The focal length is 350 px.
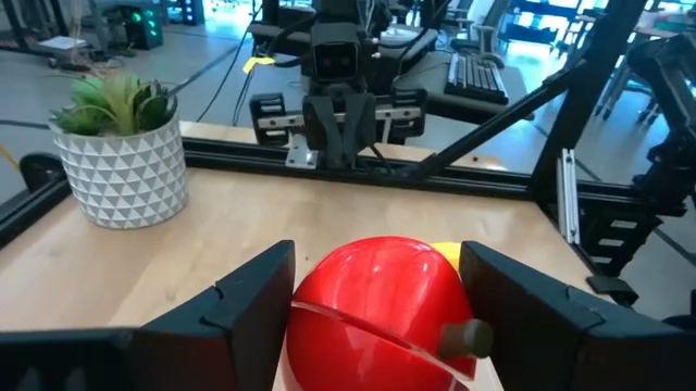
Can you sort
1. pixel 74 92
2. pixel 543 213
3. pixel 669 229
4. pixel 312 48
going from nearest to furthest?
pixel 312 48
pixel 74 92
pixel 543 213
pixel 669 229

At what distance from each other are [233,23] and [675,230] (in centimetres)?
504.2

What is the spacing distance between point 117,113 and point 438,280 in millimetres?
416

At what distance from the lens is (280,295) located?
86mm

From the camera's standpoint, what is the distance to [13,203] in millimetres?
414

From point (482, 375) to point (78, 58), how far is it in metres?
3.788

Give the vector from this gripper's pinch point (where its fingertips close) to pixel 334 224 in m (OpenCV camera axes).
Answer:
(-0.033, 0.016, 0.375)

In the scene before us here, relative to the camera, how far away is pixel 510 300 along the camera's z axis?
80 millimetres

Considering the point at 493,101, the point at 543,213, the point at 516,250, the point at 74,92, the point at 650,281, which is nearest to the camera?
the point at 74,92

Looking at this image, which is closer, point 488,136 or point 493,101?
point 488,136

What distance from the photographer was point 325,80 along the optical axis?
35.4 centimetres

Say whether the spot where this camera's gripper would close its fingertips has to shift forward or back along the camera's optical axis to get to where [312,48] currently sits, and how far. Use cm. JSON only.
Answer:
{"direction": "forward", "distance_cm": 22.4}

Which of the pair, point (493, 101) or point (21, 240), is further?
point (493, 101)

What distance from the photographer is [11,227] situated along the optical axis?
38.7 centimetres

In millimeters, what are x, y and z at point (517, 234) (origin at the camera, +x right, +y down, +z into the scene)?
(246, 52, 519)

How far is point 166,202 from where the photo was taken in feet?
1.427

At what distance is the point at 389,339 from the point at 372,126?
0.982ft

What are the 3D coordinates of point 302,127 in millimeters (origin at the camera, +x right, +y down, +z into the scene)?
(-51, -76, 374)

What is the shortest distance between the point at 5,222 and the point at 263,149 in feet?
1.100

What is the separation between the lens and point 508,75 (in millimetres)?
1070

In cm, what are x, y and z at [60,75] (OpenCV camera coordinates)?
(-239.7, -102.0, 287.4)

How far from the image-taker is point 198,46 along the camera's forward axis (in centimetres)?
392.4

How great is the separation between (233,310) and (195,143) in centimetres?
58.4

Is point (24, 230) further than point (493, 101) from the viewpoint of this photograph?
No

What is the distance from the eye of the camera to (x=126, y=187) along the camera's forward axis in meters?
0.393

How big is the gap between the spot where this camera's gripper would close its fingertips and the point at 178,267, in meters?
0.346

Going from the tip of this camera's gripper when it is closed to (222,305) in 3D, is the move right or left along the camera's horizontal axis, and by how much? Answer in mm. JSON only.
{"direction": "left", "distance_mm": 34}
